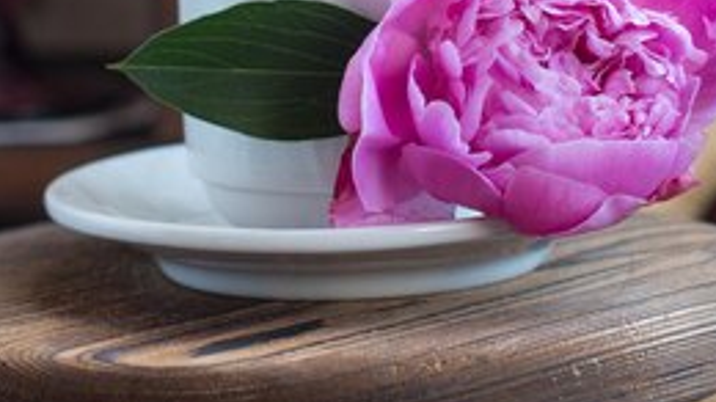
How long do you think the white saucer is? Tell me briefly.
Around 11.3 centimeters long.

